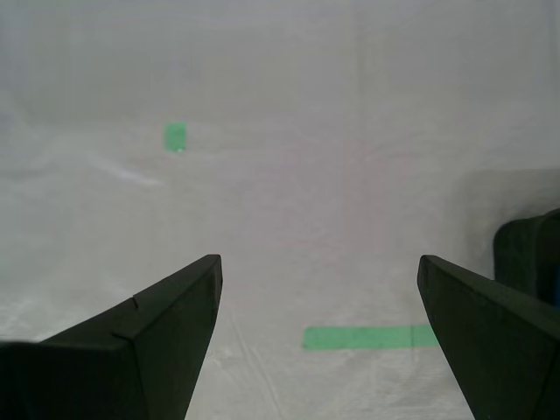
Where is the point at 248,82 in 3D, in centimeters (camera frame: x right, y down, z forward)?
(-3.5, -12.1, 31.4)

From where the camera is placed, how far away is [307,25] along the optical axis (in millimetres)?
315

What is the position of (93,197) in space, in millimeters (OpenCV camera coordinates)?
(-179, -15, 314)

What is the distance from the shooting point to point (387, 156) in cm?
30.7

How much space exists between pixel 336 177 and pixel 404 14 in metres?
0.16

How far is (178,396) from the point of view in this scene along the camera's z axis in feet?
0.25

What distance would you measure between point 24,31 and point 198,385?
36.6 cm

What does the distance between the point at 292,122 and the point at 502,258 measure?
0.705ft

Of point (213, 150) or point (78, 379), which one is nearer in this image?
point (78, 379)

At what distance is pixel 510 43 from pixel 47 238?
0.46m

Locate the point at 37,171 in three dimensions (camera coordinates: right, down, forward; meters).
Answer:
(-0.233, -0.040, 0.317)

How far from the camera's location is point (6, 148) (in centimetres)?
31.9

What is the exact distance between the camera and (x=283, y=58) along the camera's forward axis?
0.31m

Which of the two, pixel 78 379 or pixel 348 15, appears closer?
pixel 78 379

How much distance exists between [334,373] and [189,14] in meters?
0.35

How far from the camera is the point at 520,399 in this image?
0.07 m

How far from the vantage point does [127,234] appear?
31.1 cm

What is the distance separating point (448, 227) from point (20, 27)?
0.44 metres

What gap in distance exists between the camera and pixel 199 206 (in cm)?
31.0

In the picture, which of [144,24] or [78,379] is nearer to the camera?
[78,379]

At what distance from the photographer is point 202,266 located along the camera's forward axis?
9.4cm
